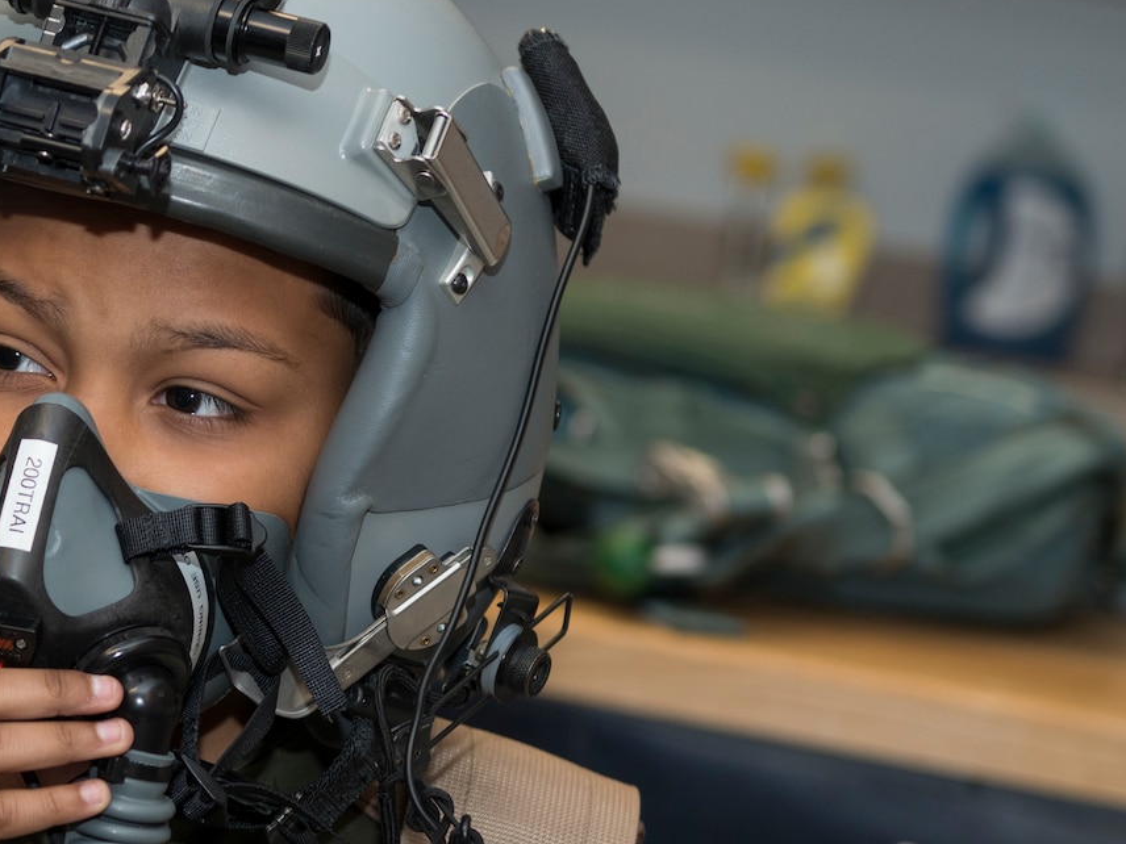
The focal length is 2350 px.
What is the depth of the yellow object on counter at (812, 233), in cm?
396.7
